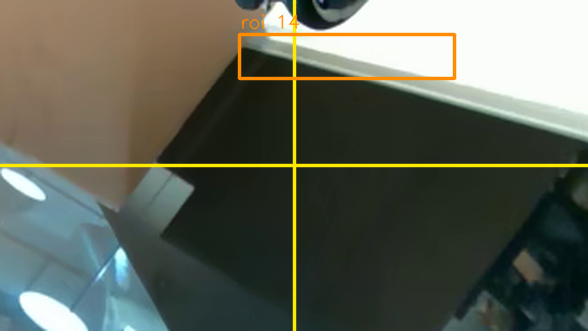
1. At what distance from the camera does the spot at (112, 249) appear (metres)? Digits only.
1.123
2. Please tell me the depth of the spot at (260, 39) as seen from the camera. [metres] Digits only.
1.060
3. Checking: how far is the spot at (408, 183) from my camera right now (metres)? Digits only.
0.646
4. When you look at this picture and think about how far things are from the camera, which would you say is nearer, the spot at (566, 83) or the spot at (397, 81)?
spot at (566, 83)
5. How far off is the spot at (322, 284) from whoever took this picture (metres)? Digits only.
0.656
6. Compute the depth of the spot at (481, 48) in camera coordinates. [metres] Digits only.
0.632
